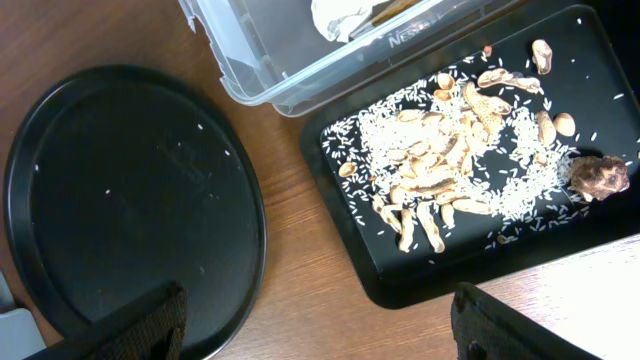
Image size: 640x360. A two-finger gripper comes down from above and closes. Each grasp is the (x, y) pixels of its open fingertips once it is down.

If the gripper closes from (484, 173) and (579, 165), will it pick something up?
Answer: No

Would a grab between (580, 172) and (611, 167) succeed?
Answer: No

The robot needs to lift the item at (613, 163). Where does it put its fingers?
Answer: [[588, 209], [605, 141]]

